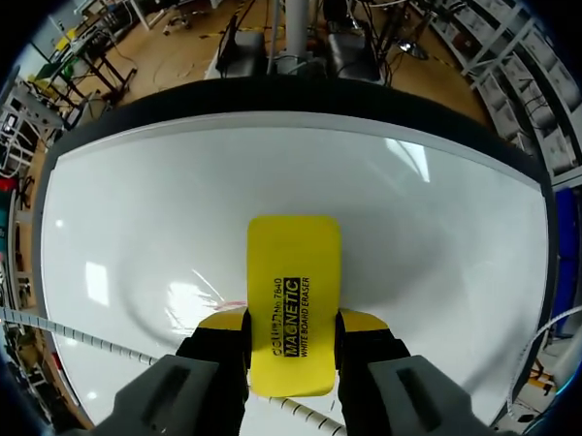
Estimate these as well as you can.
| pixel (292,195) depth value | 0.14 m |
| the eraser seen at (294,286) observed depth | 0.09 m |
| depth reading for pixel (468,197) | 0.14 m |
| estimated depth of pixel (434,361) | 0.12 m |
